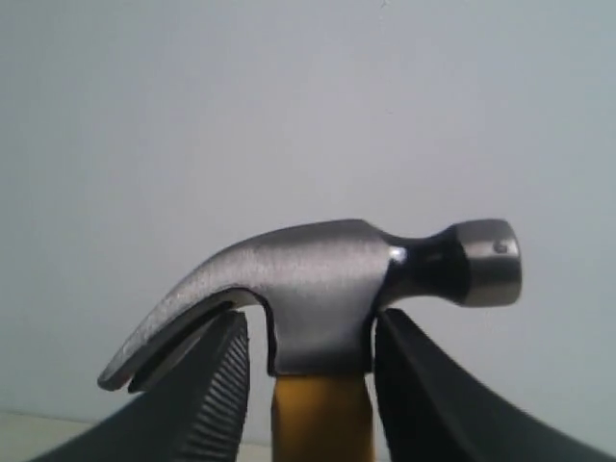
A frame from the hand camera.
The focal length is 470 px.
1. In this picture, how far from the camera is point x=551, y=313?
Depth: 20.0 in.
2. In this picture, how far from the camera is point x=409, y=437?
Depth: 3.5 in.
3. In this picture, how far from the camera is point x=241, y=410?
Depth: 4.3 in.
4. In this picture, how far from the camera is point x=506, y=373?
Depth: 20.8 in.
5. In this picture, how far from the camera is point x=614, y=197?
Depth: 18.9 in.
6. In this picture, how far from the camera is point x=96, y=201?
Depth: 22.3 in.
